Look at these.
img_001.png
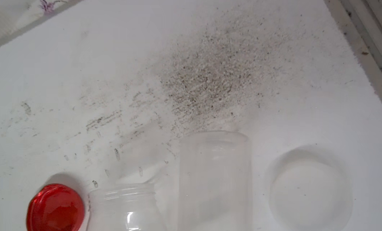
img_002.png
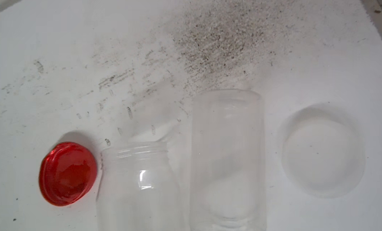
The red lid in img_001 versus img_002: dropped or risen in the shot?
dropped
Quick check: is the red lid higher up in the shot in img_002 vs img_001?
yes
